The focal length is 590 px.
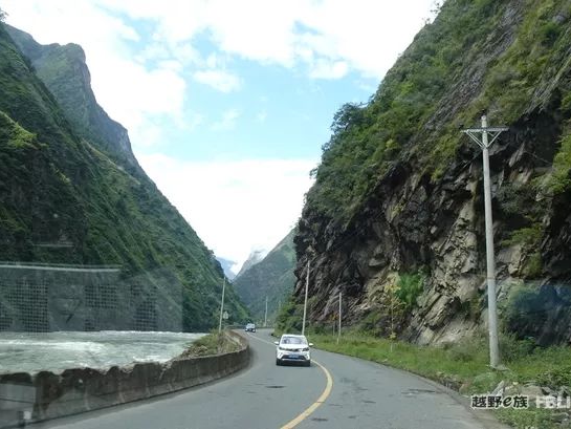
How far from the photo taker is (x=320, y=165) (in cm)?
7649

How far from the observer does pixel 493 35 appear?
132ft

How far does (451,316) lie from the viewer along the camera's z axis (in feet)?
112

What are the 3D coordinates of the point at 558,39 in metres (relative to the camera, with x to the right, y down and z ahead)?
(13.37, -8.55, 28.90)

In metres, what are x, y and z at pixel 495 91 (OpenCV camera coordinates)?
(11.58, -6.78, 32.65)

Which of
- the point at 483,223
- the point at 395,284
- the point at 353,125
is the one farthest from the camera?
the point at 353,125

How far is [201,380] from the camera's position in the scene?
17.6m

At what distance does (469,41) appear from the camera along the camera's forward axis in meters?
49.2

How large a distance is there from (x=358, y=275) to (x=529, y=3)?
2894 cm

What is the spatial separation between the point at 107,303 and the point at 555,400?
2085 inches

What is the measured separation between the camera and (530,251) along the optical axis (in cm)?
2628

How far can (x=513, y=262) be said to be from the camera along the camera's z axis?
27.4 meters

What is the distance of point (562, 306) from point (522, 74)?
575 inches

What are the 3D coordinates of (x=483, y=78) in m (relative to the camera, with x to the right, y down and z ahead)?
(12.53, -8.61, 37.34)

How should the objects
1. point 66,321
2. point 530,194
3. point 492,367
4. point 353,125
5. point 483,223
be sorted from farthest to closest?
point 353,125, point 66,321, point 483,223, point 530,194, point 492,367

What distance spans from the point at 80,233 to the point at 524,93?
212 ft

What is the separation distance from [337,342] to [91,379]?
127 ft

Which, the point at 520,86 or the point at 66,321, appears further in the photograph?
the point at 66,321

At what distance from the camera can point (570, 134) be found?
2272cm

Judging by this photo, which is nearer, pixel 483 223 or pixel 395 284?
pixel 483 223

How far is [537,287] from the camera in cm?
2278

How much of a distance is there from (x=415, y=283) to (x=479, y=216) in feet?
32.8

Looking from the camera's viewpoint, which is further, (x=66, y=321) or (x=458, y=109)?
(x=66, y=321)
